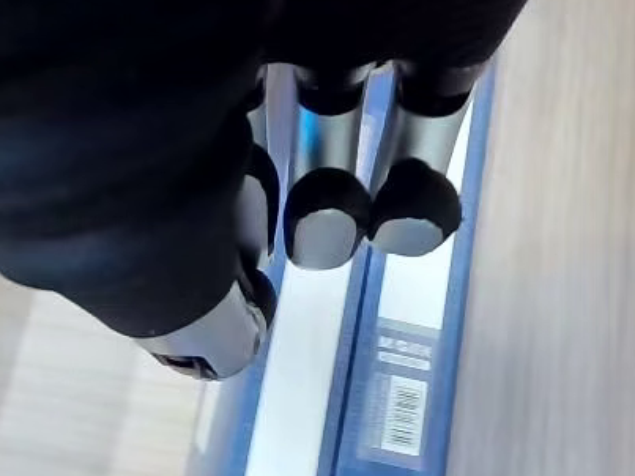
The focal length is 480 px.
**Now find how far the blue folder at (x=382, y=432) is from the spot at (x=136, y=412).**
211 millimeters

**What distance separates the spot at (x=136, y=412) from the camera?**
301 millimeters

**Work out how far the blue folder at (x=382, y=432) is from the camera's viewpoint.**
159 millimeters

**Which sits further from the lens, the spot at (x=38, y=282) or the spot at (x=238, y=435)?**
the spot at (x=238, y=435)

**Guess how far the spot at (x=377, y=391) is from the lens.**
162 millimeters

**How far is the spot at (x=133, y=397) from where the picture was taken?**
302 millimeters

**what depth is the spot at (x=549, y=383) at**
150 millimeters

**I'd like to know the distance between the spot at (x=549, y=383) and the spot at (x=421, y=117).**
91 millimeters

